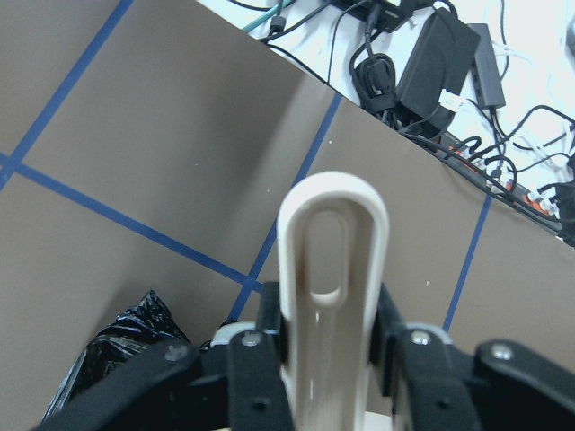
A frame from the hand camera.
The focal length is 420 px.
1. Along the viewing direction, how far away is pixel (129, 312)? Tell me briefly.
It's roughly 14.5 inches from the lens.
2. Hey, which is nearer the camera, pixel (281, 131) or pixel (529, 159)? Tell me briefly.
It looks like pixel (281, 131) is nearer.
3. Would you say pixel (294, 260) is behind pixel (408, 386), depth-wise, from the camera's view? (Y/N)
Y
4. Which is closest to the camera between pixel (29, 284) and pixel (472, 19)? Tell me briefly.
It's pixel (29, 284).
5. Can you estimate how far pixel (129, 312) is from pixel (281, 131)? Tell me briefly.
Somewhere around 9.5 inches.
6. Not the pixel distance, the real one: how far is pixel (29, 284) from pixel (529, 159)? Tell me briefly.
Somewhere around 28.1 inches.
